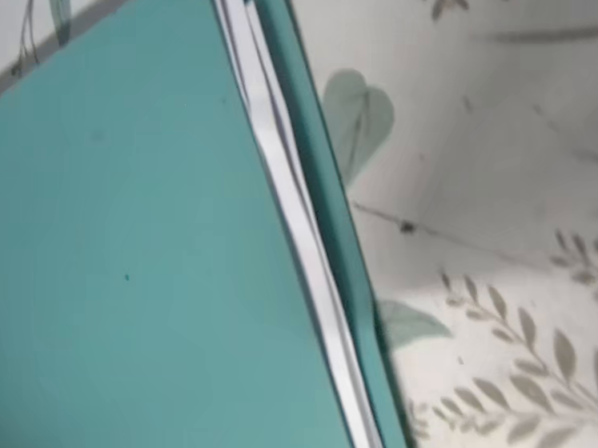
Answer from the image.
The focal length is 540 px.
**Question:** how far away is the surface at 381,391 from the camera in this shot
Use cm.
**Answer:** 12.2 cm.

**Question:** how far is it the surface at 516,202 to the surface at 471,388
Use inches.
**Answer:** 1.5 in.

